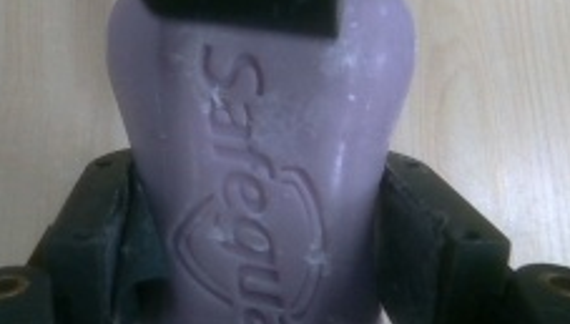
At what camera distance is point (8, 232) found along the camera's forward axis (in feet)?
0.44

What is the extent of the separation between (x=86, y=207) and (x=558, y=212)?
0.769 ft

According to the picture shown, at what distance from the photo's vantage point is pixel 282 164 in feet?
0.24

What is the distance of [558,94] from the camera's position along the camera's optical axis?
0.885 feet

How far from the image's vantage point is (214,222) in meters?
0.08

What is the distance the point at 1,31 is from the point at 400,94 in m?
0.11

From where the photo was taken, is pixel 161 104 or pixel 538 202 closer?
pixel 161 104

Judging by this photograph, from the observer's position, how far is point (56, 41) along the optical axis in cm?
14.8

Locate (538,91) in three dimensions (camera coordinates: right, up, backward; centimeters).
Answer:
(11.1, 3.2, -26.2)

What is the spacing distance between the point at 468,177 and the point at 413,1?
0.241 ft

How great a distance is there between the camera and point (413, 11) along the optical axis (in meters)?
0.23

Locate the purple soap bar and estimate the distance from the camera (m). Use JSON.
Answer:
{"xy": [262, 239], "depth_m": 0.077}

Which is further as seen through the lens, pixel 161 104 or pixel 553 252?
pixel 553 252

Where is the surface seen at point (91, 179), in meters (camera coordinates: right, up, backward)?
(-0.030, -0.003, -0.082)

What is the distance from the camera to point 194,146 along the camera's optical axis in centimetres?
7.3

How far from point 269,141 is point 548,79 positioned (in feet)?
0.76

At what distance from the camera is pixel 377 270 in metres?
0.09
